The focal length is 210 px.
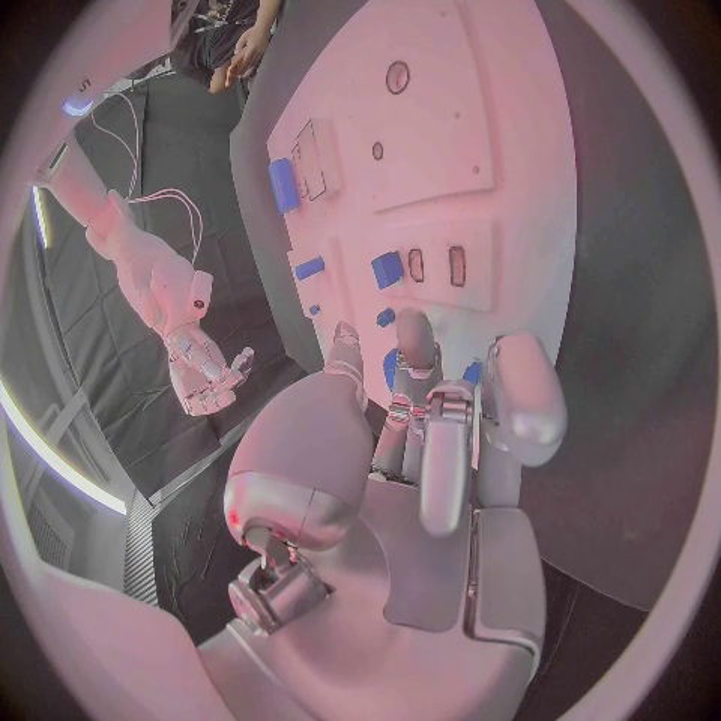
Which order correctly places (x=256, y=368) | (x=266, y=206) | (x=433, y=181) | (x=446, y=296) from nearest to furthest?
(x=433, y=181) < (x=446, y=296) < (x=266, y=206) < (x=256, y=368)

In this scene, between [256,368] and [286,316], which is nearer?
[286,316]

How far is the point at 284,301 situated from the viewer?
50.4 centimetres

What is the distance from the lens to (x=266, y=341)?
1111mm

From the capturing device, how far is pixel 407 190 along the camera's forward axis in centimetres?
13.3

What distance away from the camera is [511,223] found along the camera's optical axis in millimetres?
95

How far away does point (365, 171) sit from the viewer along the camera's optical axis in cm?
15.5

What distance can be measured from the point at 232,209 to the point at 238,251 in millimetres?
184

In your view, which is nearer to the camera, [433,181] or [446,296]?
[433,181]

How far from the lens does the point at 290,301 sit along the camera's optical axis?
1.529ft

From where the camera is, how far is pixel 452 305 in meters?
0.15

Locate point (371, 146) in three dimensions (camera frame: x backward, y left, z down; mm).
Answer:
(-137, -6, -146)

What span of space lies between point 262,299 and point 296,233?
34.27 inches

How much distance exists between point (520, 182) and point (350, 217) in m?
0.16

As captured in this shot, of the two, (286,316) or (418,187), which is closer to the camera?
(418,187)

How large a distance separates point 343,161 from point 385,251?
0.302 ft

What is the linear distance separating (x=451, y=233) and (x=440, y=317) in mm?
59

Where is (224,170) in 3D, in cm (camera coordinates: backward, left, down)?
(-72.3, 70.9, -78.1)

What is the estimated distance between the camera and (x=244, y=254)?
3.012ft

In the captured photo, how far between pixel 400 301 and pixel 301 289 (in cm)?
23.1

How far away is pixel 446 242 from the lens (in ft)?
0.43

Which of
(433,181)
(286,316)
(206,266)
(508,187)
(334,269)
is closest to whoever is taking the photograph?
(508,187)

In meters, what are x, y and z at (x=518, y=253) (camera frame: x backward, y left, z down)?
(-0.099, -0.096, -0.054)
